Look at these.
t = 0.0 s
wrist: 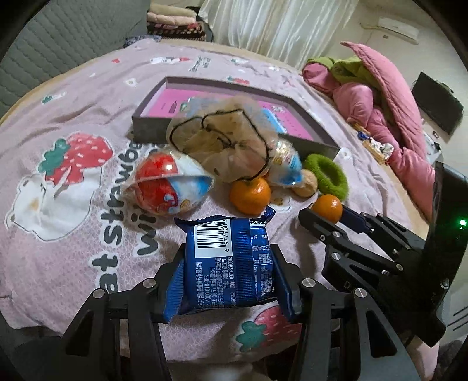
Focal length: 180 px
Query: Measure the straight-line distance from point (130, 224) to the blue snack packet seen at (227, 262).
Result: The distance is about 9.0 cm.
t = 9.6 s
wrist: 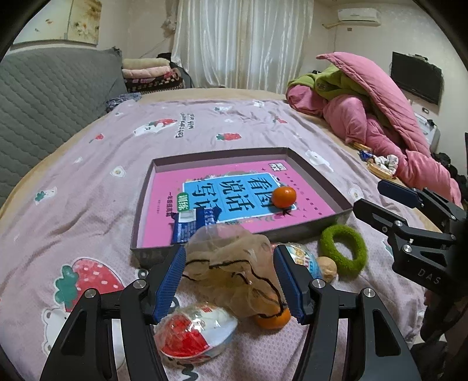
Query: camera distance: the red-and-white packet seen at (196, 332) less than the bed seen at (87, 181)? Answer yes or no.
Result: Yes.
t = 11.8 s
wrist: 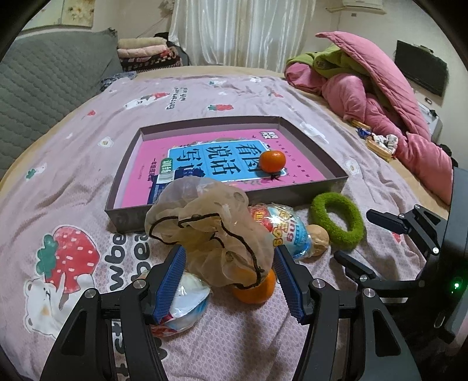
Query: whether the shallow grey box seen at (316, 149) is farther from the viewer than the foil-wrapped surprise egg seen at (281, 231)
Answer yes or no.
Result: Yes.
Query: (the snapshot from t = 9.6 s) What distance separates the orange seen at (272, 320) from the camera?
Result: The orange seen at (272, 320) sits about 13.7 cm away.
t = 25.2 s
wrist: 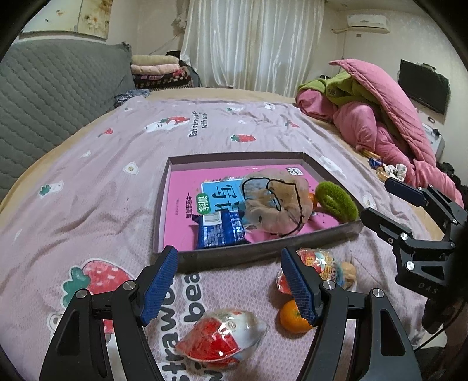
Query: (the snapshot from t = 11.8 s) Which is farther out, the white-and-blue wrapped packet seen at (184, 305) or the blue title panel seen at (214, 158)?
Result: That's the blue title panel.
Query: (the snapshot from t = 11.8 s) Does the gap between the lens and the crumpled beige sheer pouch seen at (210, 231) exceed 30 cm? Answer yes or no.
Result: No.
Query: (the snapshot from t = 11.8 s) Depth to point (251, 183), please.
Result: Roughly 23.5 cm from the viewpoint.
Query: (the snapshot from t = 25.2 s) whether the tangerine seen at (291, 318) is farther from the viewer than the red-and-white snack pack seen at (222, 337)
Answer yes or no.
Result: Yes.
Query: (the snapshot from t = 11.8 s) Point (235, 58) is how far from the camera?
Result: It's roughly 209.9 cm from the lens.
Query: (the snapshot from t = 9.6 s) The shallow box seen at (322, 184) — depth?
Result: 30.0 cm or so.
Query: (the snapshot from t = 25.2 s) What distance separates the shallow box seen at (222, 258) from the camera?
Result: 18.5 cm, roughly.
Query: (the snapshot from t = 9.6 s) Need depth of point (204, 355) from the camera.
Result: I'd estimate 10.0 cm.
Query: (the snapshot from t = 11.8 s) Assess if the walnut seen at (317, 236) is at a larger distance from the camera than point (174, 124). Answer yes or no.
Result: No.
